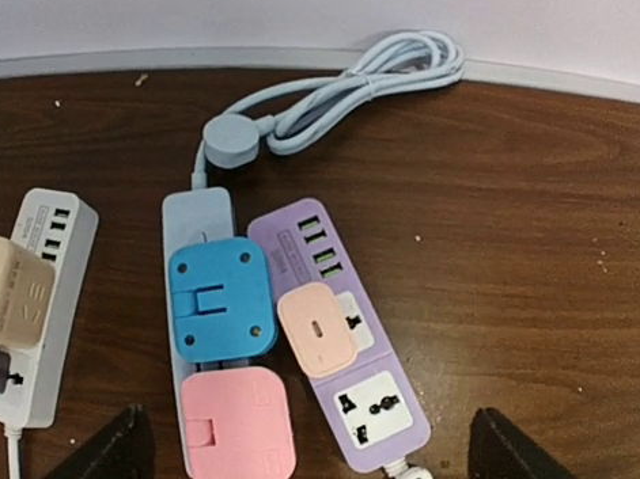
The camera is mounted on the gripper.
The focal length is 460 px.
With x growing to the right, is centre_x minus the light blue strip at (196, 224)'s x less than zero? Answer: no
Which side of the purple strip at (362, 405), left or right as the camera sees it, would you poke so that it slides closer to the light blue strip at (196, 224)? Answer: right
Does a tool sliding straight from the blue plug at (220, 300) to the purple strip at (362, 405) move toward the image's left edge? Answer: no
